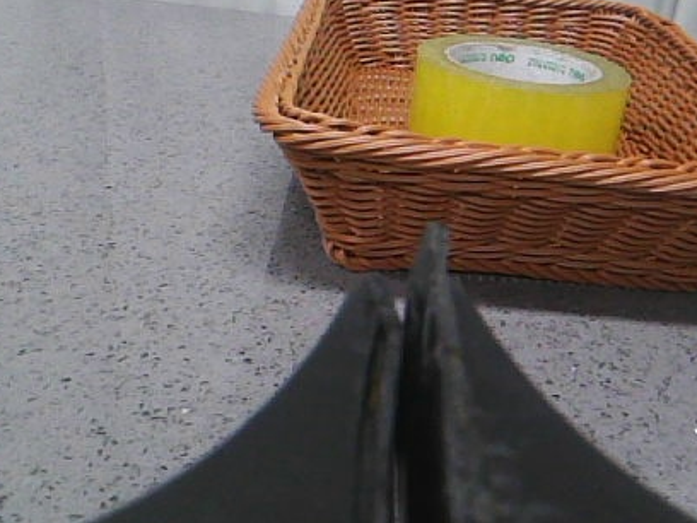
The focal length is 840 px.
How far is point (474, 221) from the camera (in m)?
0.315
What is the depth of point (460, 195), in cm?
30.4
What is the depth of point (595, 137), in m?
0.405
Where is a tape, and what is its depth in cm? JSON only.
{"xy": [520, 94], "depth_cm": 38.8}
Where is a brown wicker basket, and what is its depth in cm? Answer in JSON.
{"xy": [380, 142], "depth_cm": 28.8}
